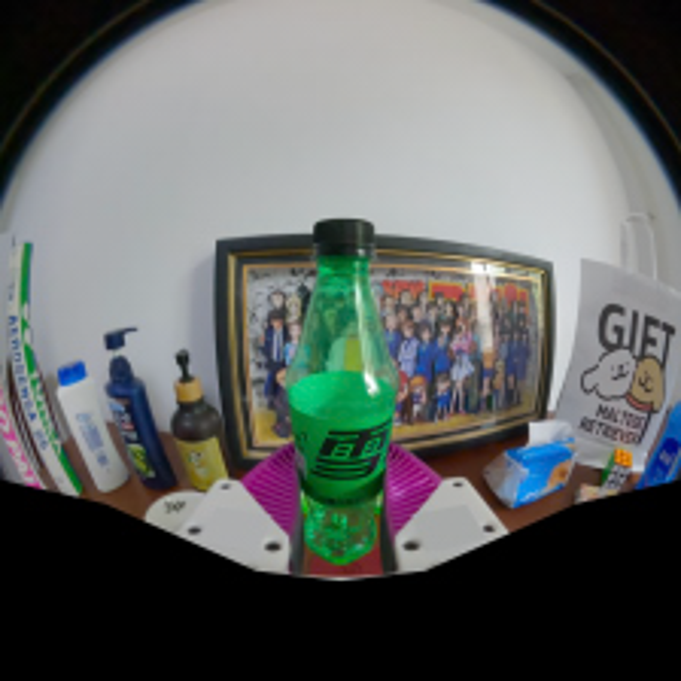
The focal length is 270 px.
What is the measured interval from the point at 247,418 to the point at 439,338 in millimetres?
318

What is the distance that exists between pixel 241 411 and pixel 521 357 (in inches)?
19.66

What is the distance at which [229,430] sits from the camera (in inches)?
13.88

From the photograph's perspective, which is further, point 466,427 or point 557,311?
point 557,311

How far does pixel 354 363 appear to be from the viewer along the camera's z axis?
0.305 feet

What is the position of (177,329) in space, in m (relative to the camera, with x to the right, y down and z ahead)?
(-0.288, -0.017, 0.407)

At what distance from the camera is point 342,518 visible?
0.111 metres

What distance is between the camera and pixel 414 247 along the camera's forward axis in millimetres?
362

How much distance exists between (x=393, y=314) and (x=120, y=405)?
41.0 cm

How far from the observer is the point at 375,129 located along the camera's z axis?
0.373 meters

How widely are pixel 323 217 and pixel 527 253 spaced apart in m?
0.443

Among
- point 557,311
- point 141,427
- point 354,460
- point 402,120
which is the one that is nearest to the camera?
point 354,460

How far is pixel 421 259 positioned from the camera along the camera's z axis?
14.97 inches

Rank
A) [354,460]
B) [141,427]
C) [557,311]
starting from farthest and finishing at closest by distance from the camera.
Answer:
1. [557,311]
2. [141,427]
3. [354,460]

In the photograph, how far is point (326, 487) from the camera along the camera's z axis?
0.104 meters

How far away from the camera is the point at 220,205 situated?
37.4 cm

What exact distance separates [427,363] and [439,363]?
0.022 m

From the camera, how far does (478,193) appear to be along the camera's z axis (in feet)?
1.375

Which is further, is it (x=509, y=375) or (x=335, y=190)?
(x=509, y=375)

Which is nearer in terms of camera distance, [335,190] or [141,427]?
[141,427]

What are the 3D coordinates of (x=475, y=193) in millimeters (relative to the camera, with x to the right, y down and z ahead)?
(268, -291, 419)

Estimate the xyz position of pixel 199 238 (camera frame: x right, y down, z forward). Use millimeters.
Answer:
(-240, -171, 381)

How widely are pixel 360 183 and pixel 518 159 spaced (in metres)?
0.432
